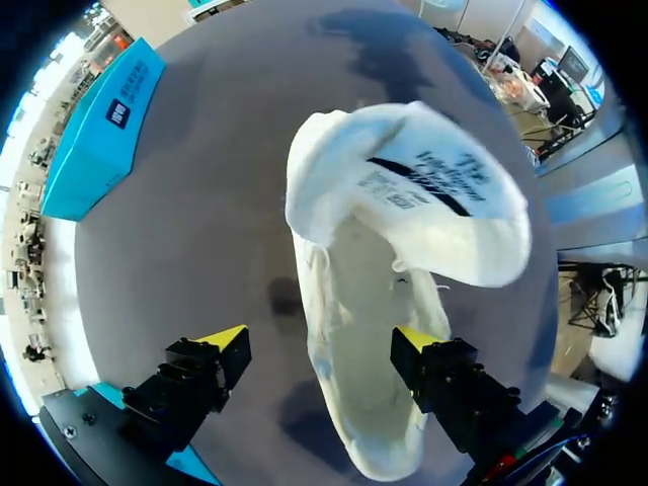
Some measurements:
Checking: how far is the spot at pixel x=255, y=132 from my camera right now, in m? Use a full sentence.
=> The distance between the lens and the spot at pixel x=255, y=132 is 0.222 m.
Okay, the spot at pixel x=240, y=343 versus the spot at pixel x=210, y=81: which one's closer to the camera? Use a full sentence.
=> Weighing the spot at pixel x=240, y=343 against the spot at pixel x=210, y=81 for camera distance, the nearer is the spot at pixel x=240, y=343.
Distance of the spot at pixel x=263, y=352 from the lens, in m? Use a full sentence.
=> The camera sees the spot at pixel x=263, y=352 at a depth of 0.199 m.
